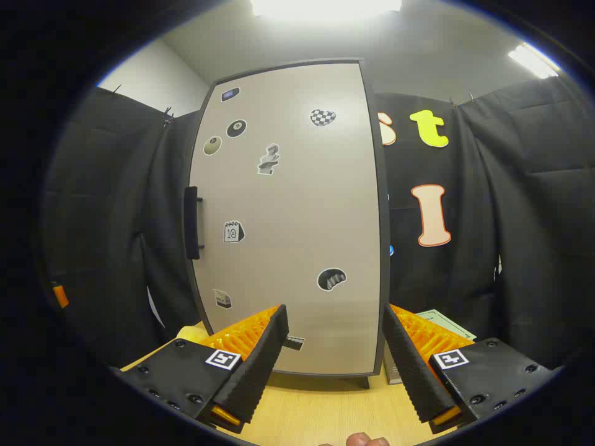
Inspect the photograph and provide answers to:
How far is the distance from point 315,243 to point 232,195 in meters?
0.179

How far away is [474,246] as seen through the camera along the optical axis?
0.602m

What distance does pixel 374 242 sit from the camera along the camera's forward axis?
0.966 ft

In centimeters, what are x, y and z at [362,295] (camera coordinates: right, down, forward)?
(10.7, 14.1, 30.1)

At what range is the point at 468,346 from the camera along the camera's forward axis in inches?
1.81

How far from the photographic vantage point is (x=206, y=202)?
35.9 cm

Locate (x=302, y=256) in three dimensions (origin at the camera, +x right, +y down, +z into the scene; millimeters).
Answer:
(7, 63, 320)

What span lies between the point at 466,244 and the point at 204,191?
1.001 m

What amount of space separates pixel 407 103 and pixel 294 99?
892 millimetres

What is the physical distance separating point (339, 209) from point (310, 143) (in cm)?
13.8

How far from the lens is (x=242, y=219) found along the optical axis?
1.118 feet

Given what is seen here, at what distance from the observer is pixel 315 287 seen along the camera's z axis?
31.8 cm

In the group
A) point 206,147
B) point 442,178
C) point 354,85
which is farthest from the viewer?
point 442,178

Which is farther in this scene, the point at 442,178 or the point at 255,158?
the point at 442,178

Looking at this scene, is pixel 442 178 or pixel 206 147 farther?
pixel 442 178

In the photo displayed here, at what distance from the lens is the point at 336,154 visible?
0.996 feet

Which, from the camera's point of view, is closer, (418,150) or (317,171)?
(317,171)

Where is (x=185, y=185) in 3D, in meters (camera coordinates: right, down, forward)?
(-0.246, -0.090, 0.371)

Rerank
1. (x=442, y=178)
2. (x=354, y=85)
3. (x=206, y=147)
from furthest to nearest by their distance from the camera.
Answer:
(x=442, y=178) → (x=206, y=147) → (x=354, y=85)

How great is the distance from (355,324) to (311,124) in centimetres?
42.0

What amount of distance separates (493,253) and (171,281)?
1640 millimetres

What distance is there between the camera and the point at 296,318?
1.079 ft

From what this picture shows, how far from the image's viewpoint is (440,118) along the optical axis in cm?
73.2
